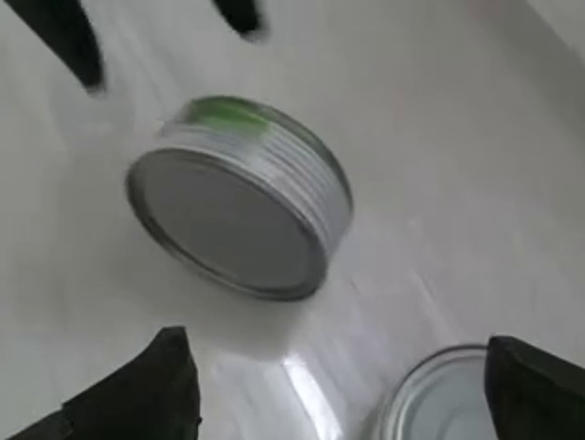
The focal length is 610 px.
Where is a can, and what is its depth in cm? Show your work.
Location: (236, 191)
Endpoints: (154, 149), (338, 241)
Apparent size = sqrt((338 - 154)^2 + (241 - 149)^2) = 206 px
True size: about 7.4 cm
Depth = focal length * true size / apparent size = 610 * 7.4 / 206 = 21.9 cm
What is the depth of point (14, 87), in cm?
31.1
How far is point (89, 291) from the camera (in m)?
0.268
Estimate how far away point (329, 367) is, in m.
0.270
